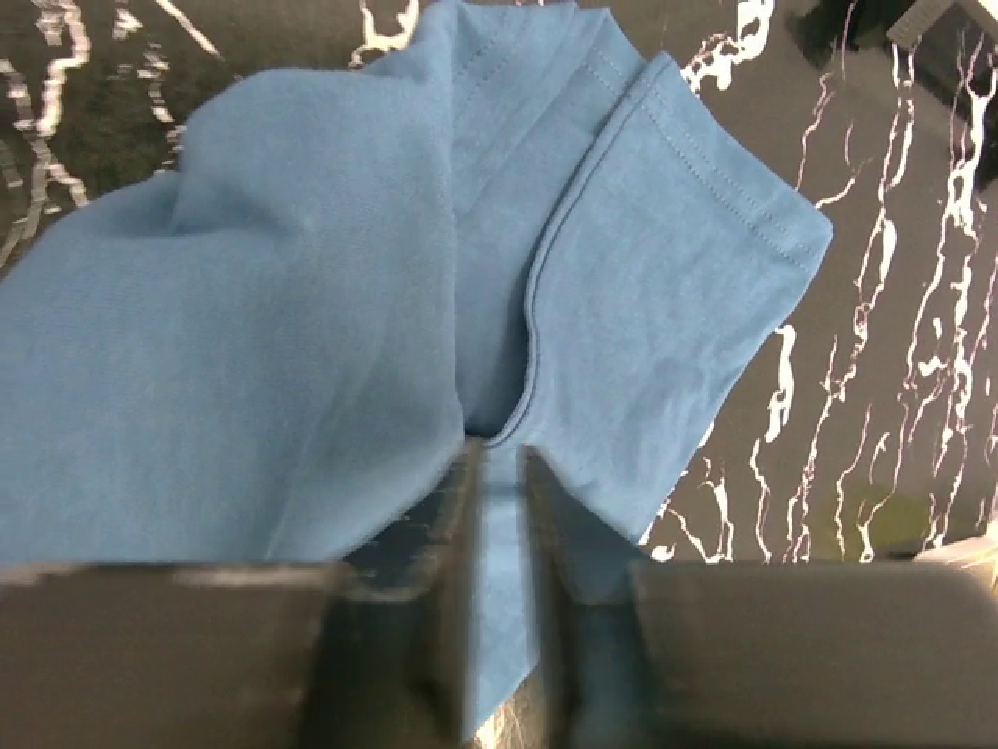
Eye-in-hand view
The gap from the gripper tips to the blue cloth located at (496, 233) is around 78 mm.
